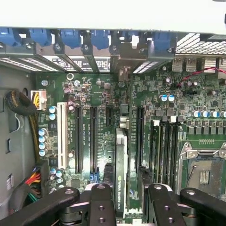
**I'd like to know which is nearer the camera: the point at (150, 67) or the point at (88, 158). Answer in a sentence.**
Depth-wise, of the point at (150, 67) and the point at (88, 158), the nearer is the point at (150, 67).

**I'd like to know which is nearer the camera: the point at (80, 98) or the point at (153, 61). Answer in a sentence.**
Depth-wise, of the point at (80, 98) and the point at (153, 61), the nearer is the point at (153, 61).

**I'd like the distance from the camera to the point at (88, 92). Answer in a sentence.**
From the viewpoint of this photo, the point at (88, 92) is 24.6 cm away.

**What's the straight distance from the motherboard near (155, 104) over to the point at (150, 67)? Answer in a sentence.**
The Euclidean distance from the motherboard near (155, 104) to the point at (150, 67) measures 6.9 cm.

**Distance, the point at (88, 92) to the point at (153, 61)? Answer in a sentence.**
The Euclidean distance from the point at (88, 92) to the point at (153, 61) measures 11.4 cm.

